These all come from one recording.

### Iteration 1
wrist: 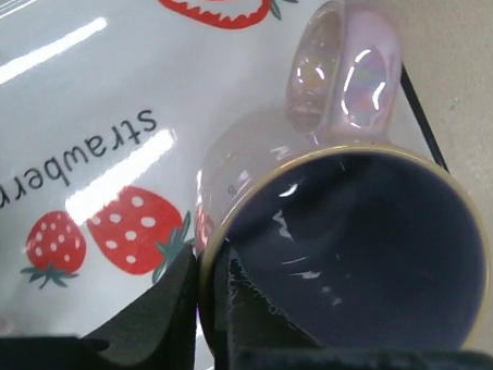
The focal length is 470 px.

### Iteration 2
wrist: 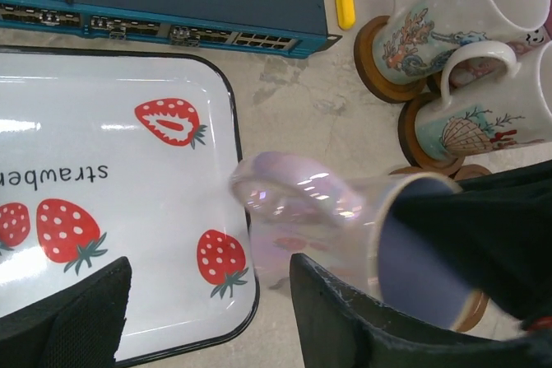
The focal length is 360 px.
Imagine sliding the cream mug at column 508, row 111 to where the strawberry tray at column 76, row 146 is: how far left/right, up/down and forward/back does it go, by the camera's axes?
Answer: Left by 39.2 centimeters; down by 3.7 centimeters; back by 2.9 centimeters
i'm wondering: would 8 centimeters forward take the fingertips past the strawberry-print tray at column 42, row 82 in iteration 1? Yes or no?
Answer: No
